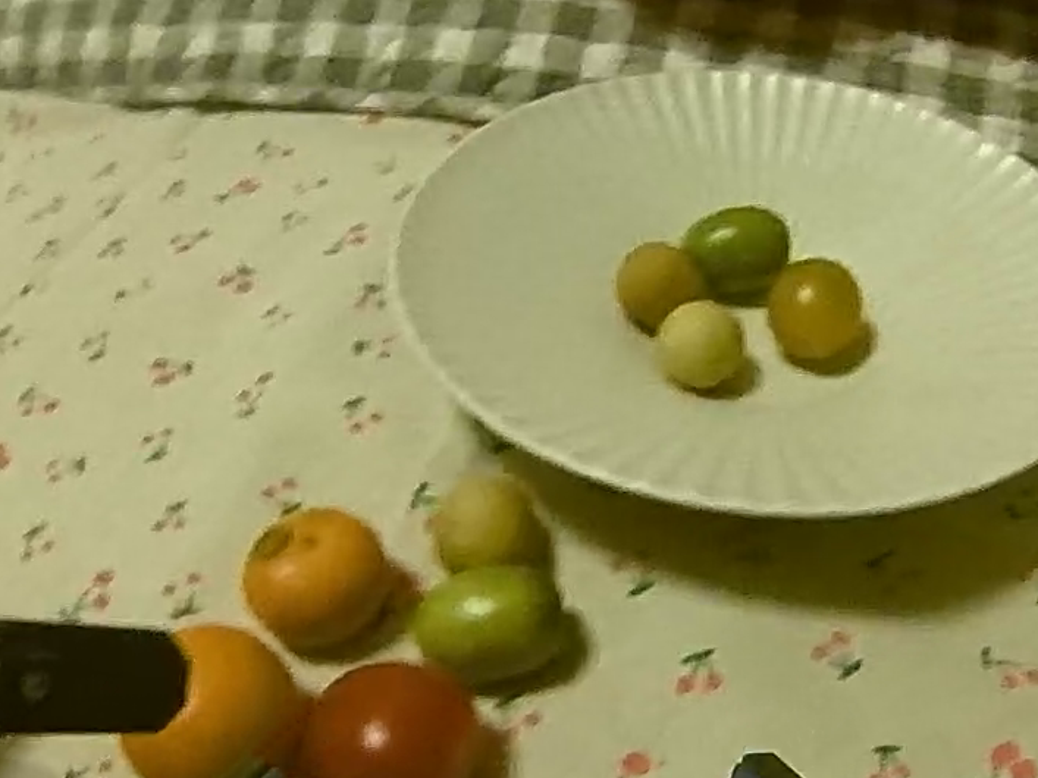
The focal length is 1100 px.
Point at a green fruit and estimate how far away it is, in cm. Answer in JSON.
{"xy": [495, 624], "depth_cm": 24.0}
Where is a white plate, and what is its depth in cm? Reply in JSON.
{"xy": [993, 292], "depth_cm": 30.1}
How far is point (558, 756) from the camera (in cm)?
23.7
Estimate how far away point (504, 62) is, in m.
0.400
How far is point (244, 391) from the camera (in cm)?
32.2
